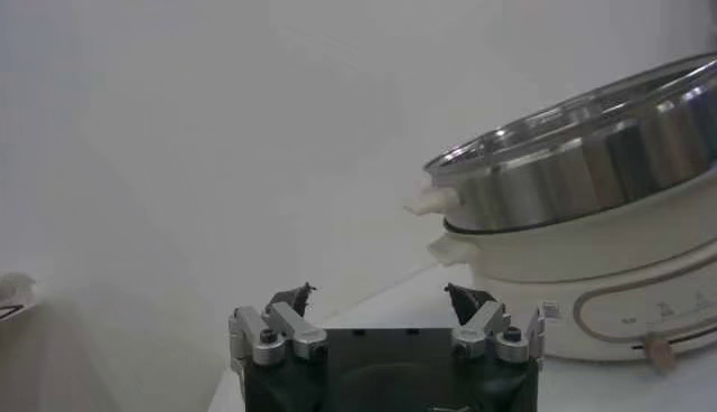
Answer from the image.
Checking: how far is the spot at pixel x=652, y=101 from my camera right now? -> 267 mm
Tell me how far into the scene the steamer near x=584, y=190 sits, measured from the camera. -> 289 mm
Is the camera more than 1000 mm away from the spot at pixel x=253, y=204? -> no
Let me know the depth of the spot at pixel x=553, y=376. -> 350 mm
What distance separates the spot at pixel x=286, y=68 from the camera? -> 654 mm
